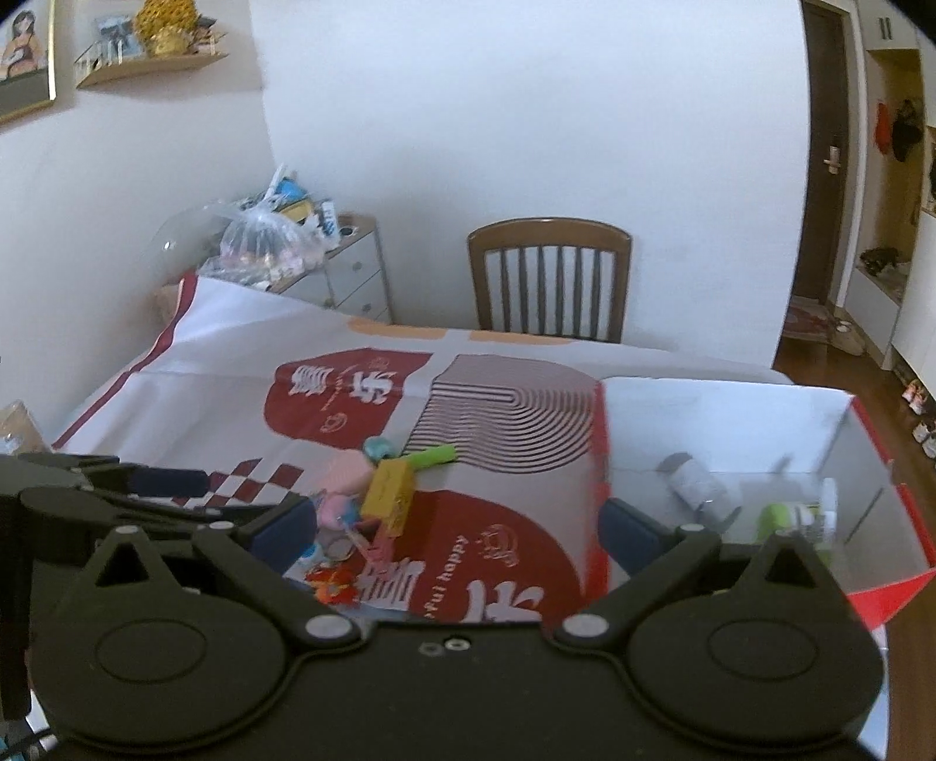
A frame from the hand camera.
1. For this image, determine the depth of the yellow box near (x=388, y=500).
The depth is 38.3 centimeters.
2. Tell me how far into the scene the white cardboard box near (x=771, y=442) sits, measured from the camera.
It's about 35.7 centimeters away.
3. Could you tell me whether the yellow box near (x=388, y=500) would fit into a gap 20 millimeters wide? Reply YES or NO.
NO.
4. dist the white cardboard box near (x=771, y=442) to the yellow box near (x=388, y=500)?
Around 38.4 centimeters, point to point.
